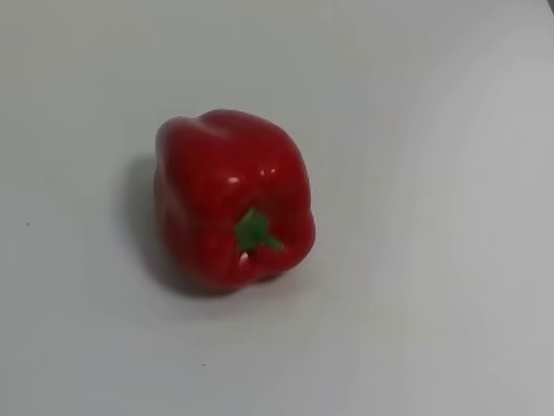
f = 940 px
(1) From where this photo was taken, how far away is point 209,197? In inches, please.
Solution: It's roughly 16.3 inches from the lens.
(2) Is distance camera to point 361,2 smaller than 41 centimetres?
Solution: no
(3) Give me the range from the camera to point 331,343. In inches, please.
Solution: Somewhere near 17.3 inches.
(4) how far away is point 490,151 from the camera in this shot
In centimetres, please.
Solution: Looks like 53.0 centimetres.
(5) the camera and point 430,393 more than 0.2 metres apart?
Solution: yes
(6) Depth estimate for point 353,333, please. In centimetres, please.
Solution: 44.5 centimetres.
